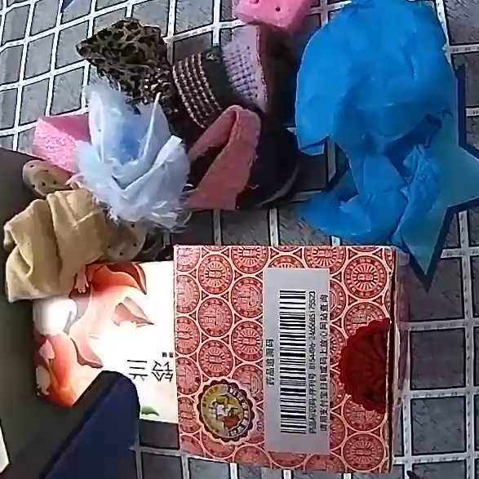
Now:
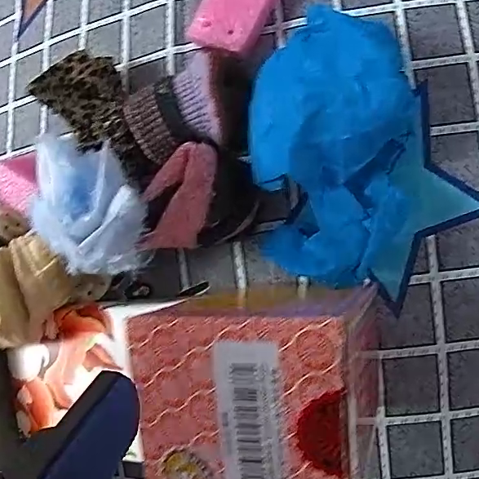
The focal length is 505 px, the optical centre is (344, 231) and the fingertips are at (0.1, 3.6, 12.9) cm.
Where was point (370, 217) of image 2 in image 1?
[407, 185]
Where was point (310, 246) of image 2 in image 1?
[347, 209]
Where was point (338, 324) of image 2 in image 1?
[389, 252]
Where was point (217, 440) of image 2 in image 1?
[258, 369]
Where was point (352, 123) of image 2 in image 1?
[395, 92]
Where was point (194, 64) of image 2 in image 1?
[241, 37]
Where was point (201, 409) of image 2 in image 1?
[246, 337]
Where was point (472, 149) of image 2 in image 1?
out of view
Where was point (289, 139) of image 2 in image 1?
[333, 106]
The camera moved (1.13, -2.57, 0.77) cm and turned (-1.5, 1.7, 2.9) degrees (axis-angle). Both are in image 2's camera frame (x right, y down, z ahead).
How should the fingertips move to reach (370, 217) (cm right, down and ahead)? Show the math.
In image 1: (407, 185)
Lens distortion: small
With the camera's turn undone = (407, 185) rotated by (1.5, -1.7, -2.9) degrees = (389, 169)
Shift in y = 169 - 217 = -48 px
Pixels from centre = 169 - 231 = -62 px
Depth = (focal length * move down - pixels from centre * move ahead) / shift = (505 * (-2.57) - (-62) * 0.77) / (-48) = (-1297.85 - (-47.74)) / (-48) = -1250.11 / (-48) = 26.0 cm
Right of the camera = (x - centre x) * depth / focal length = (370 - 344) * 26.0 / 505 = 1.3 cm
Down from the camera = (y - centre y) * depth / focal length = (217 - 231) * 26.0 / 505 = -0.7 cm
From the fingertips = (right, down, depth) - fingertips = (1.3, -0.7, 26.0) - (0.1, 3.6, 12.9) = (1.2, -4.3, 13.1) cm
Between the fingers? no
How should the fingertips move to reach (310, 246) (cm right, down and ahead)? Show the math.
In image 1: (347, 209)
Lens distortion: small
With the camera's turn undone = (347, 209) rotated by (1.5, -1.7, -2.9) degrees = (331, 196)
Shift in y = 196 - 246 = -50 px
Pixels from centre = 196 - 231 = -35 px
Depth = (focal length * move down - pixels from centre * move ahead) / shift = (505 * (-2.57) - (-35) * 0.77) / (-50) = (-1297.85 - (-26.95)) / (-50) = -1270.9 / (-50) = 25.4 cm
Right of the camera = (x - centre x) * depth / focal length = (310 - 344) * 25.4 / 505 = -1.7 cm
Down from the camera = (y - centre y) * depth / focal length = (246 - 231) * 25.4 / 505 = 0.8 cm
From the fingertips = (right, down, depth) - fingertips = (-1.7, 0.8, 25.4) - (0.1, 3.6, 12.9) = (-1.8, -2.8, 12.5) cm
Between the fingers? no
